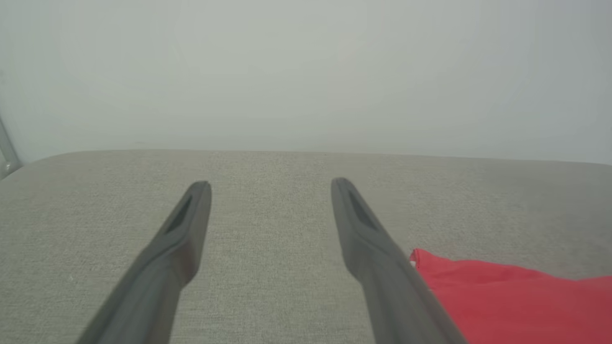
- How far does pixel x=428, y=174 lie from the point of view of this shot (cm)?
= 45.8
- Work out how far pixel x=143, y=125 is from the camera's viewpoint. Use cm.
= 61.6
- Which is further off, pixel x=483, y=326 or pixel x=168, y=275?
= pixel x=483, y=326
- Is pixel x=261, y=158 farther from the camera than pixel x=573, y=134? Yes or no?
= no
- Camera-to-pixel x=458, y=6 range (cm)?
= 56.1
- How far would I have to move to get from pixel x=428, y=174 to pixel x=483, y=326 in a straight line (cm)?
= 25.4
